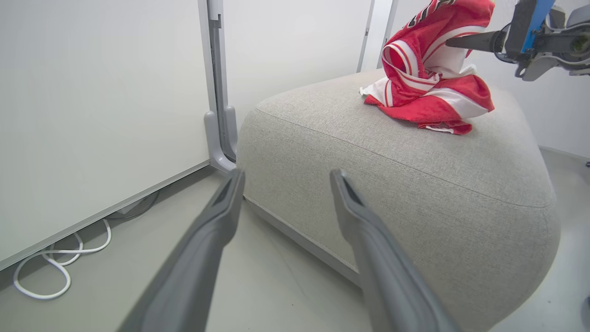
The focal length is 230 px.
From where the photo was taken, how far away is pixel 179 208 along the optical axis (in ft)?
2.166

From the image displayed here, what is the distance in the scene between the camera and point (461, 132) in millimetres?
340

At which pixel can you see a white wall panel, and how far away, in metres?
(92, 115), 0.450 metres

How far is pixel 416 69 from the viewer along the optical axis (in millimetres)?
351

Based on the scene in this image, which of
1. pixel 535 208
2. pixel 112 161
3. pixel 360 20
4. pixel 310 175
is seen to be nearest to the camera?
pixel 535 208

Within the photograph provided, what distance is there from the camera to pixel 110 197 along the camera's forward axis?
0.536m

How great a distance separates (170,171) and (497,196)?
2.353 ft

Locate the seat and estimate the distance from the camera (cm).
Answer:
[415, 194], 29.6 cm

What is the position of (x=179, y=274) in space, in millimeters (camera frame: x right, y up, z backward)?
(-31, -31, -60)

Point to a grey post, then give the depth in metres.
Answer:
(218,92), 0.712 metres

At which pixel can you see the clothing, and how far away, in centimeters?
(429, 87), 35.4 centimeters

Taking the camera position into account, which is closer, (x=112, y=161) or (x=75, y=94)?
(x=75, y=94)

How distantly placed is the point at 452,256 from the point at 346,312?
27.0cm

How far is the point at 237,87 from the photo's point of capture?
744mm

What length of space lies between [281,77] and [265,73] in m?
0.100

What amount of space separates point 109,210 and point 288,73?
0.756m

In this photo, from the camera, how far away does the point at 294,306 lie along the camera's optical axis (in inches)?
17.82

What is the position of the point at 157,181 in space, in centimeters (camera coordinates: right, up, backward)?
(-38.7, -6.3, -62.7)

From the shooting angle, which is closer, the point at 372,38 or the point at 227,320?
the point at 227,320

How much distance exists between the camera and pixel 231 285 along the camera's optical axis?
0.481 metres

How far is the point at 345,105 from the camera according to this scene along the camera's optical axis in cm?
42.7
